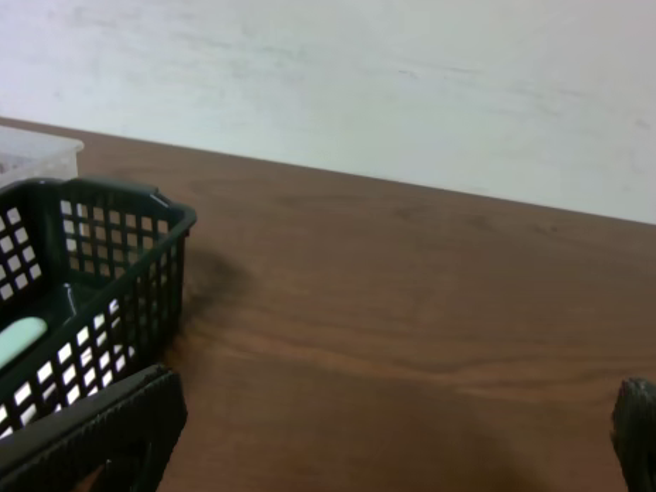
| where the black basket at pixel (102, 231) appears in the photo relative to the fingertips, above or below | Above. |
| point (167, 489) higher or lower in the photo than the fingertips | Lower. |
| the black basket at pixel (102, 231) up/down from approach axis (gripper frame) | 65 mm down. |
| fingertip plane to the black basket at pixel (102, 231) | 243 mm. |
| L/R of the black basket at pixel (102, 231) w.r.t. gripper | Left. |
